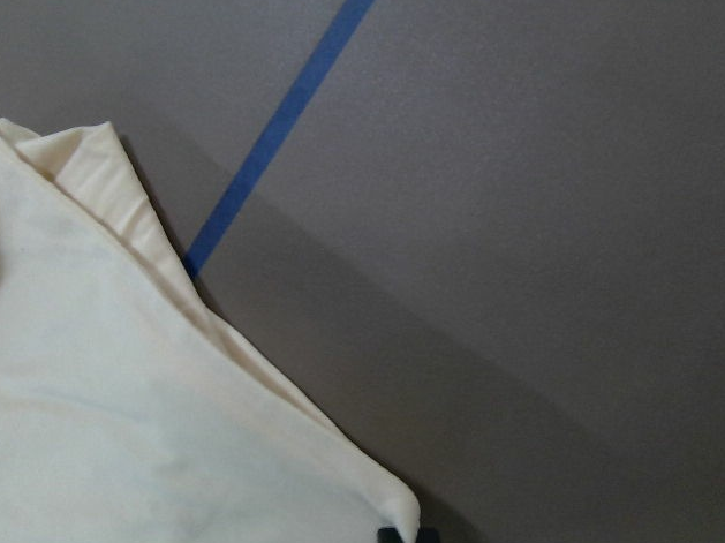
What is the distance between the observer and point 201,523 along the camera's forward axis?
0.653ft

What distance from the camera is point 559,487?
159 millimetres

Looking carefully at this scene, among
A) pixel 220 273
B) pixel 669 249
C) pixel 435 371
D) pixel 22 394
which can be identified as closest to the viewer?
pixel 669 249

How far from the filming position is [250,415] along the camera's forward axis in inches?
7.44

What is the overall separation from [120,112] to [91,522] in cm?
17.4

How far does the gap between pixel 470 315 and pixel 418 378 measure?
0.028 meters

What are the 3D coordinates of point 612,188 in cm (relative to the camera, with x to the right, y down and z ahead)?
(7.4, -2.5, 15.8)

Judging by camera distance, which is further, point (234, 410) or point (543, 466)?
point (234, 410)

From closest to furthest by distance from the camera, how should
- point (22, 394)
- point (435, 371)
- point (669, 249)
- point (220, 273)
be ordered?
point (669, 249), point (435, 371), point (220, 273), point (22, 394)

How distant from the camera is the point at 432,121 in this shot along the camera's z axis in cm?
18.0

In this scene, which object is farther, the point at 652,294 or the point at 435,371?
the point at 435,371

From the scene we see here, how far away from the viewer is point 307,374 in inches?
7.59

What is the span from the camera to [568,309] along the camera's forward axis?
6.35 inches

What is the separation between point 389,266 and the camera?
184mm

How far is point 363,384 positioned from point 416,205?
0.211ft

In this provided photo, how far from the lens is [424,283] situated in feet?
0.586

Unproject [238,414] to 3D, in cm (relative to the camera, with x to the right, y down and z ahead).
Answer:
(-4.4, 5.1, 19.0)

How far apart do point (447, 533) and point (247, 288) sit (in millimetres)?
111

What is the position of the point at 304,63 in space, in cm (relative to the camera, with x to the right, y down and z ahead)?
(-2.2, -7.8, 20.1)

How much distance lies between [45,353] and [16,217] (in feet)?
0.198

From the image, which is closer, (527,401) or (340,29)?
(527,401)

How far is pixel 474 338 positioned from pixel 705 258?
0.069 meters

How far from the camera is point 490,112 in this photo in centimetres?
17.3
